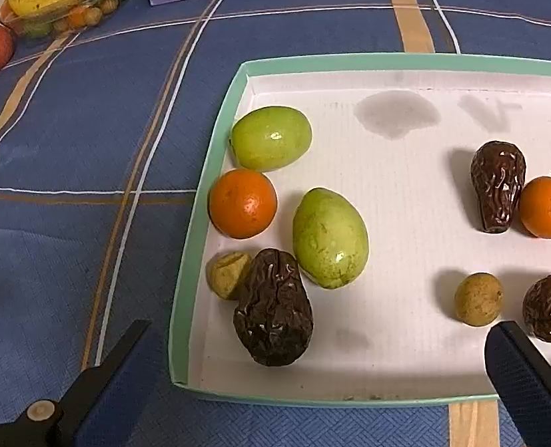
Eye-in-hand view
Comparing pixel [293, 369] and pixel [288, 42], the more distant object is pixel [288, 42].
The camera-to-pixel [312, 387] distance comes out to 188 mm.
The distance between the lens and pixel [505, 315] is 184 mm.
